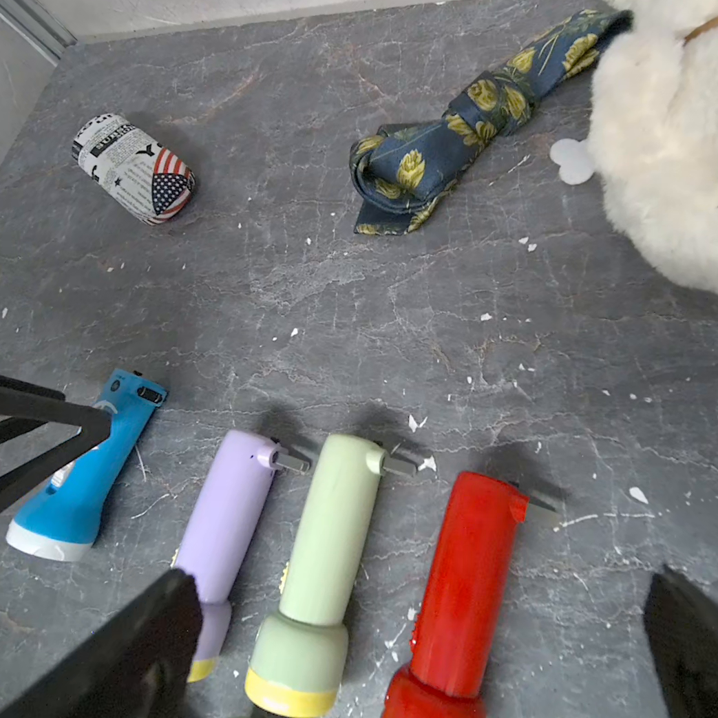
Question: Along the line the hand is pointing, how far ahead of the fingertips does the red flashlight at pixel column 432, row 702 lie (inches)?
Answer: 1.8 in

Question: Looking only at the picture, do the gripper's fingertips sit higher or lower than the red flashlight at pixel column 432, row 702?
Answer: higher

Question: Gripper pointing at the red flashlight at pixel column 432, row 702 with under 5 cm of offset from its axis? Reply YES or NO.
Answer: NO

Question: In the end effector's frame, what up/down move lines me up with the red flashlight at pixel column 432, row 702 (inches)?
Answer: 5.2 in down

